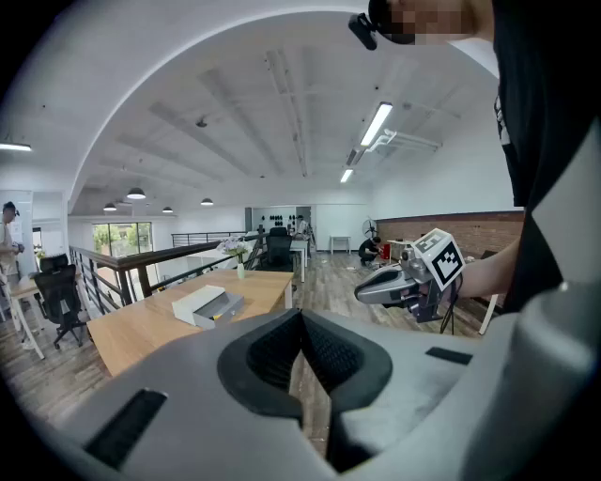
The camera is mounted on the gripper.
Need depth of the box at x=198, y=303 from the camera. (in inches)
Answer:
21.2 in
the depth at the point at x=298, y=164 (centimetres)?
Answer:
488.6 cm
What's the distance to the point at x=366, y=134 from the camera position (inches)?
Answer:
83.5 in
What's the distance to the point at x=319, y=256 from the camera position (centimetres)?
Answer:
519.8 cm
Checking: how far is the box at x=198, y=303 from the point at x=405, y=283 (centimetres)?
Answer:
75.3 cm
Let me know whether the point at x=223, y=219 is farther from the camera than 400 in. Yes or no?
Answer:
no
